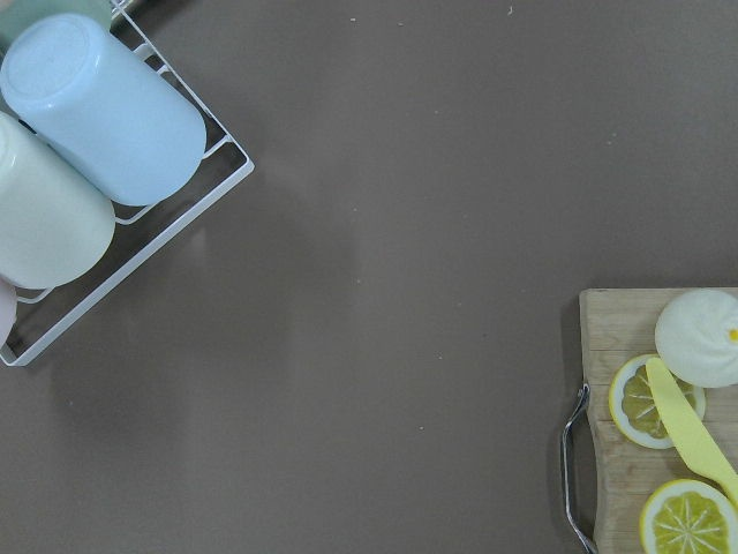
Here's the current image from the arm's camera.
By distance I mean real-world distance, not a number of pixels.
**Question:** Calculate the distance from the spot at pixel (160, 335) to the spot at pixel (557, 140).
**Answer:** 0.316 metres

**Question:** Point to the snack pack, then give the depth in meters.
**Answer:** no snack pack visible

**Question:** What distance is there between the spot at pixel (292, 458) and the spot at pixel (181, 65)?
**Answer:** 0.306 metres

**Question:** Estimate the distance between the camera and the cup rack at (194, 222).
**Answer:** 0.394 metres

